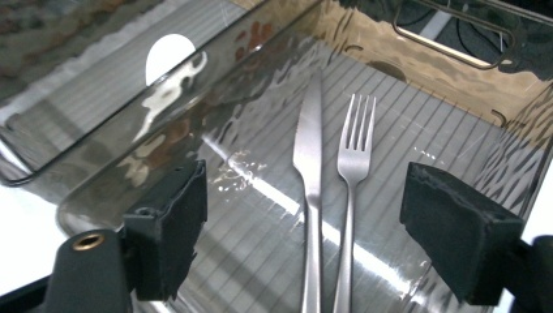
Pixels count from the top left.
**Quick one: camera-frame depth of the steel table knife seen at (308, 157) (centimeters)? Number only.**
20.8

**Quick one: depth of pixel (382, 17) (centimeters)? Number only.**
23.5

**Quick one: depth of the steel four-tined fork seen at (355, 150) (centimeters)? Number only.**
21.2

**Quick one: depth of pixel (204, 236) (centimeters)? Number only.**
18.6

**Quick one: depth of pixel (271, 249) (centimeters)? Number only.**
18.0

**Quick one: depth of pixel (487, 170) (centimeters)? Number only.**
19.3

